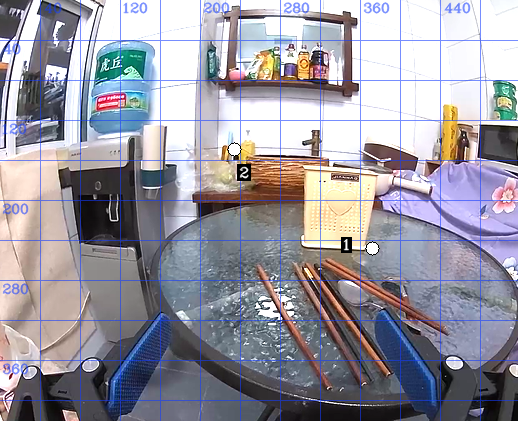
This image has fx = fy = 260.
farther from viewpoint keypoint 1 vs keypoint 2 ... Keypoint 2
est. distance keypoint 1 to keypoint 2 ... 1103 mm
